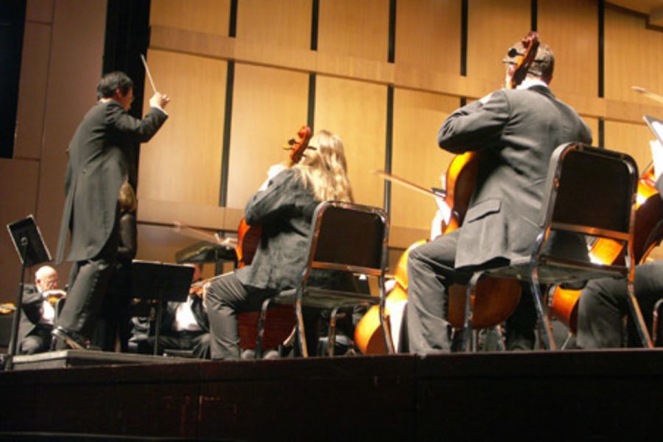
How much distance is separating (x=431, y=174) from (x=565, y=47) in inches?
76.8

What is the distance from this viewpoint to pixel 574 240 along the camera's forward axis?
8.89 feet

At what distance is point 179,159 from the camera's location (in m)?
7.43

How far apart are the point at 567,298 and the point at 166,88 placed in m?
4.94

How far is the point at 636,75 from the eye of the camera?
8734mm

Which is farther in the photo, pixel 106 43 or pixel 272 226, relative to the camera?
pixel 106 43

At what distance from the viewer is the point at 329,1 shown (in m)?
8.12

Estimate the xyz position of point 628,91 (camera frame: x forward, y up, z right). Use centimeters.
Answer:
(867, 130, 298)

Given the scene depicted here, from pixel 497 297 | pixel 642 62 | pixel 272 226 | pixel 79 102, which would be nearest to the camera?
pixel 497 297

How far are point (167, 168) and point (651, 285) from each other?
521 centimetres

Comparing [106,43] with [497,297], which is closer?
[497,297]

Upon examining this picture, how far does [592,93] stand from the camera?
8.55m

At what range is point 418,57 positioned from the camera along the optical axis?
827cm

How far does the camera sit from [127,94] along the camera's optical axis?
408cm

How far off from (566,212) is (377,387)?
3.22 ft

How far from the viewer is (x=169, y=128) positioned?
7.45 m

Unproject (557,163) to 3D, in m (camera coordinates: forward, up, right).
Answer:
(2.50, 0.17, 0.65)

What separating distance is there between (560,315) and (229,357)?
140 centimetres

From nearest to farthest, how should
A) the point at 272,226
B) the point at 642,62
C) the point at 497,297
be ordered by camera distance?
the point at 497,297 → the point at 272,226 → the point at 642,62

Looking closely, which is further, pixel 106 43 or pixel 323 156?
pixel 106 43

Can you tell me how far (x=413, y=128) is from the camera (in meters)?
8.12

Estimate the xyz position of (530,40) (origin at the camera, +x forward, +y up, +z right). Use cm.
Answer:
(292, 61, 67)

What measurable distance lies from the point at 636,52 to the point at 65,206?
673 cm
